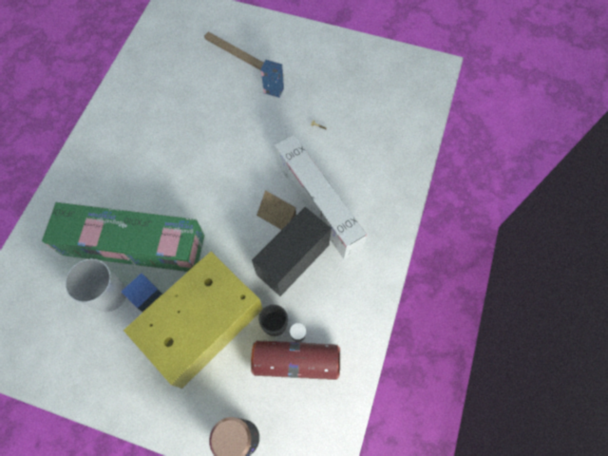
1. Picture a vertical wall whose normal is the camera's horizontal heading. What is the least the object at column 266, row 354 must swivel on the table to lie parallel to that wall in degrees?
3°
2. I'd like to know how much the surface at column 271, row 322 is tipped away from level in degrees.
0°
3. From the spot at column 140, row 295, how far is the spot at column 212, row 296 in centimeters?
12 centimetres
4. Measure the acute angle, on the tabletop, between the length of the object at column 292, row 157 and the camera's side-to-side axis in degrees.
58°
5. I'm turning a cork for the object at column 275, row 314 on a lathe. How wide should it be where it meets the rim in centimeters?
4 centimetres
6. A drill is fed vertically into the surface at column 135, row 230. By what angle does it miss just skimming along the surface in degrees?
90°
